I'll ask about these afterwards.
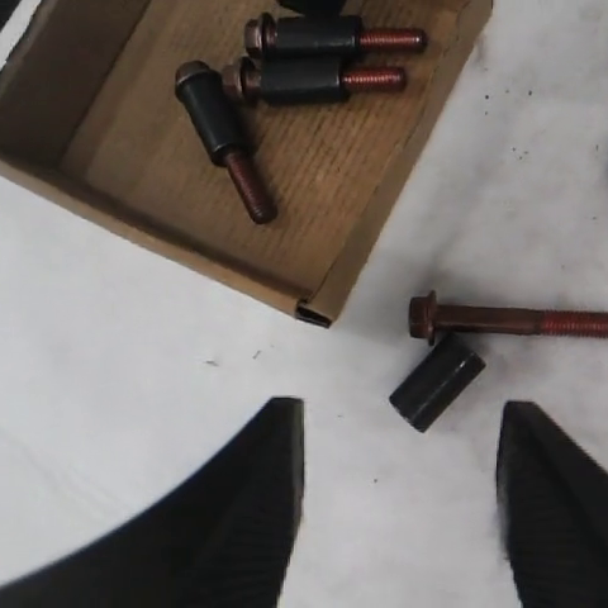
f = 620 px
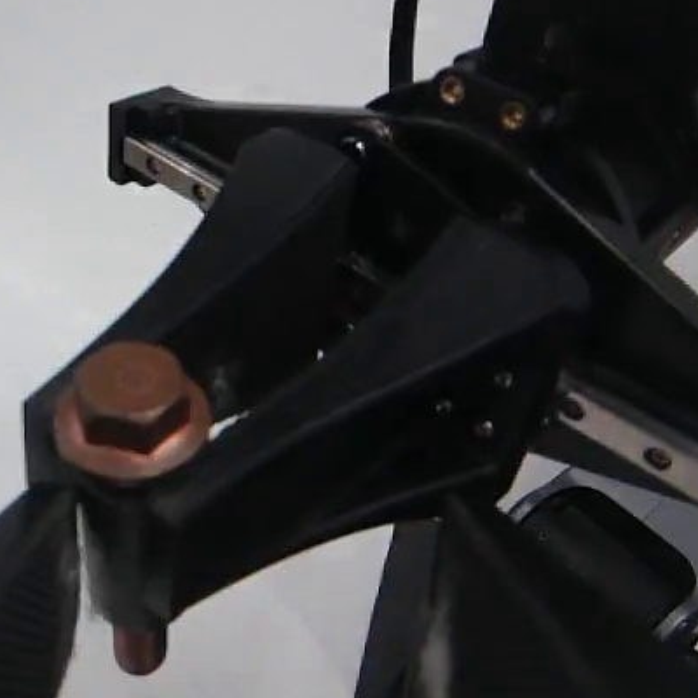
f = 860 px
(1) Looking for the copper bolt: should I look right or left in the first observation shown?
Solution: right
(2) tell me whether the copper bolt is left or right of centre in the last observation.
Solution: left
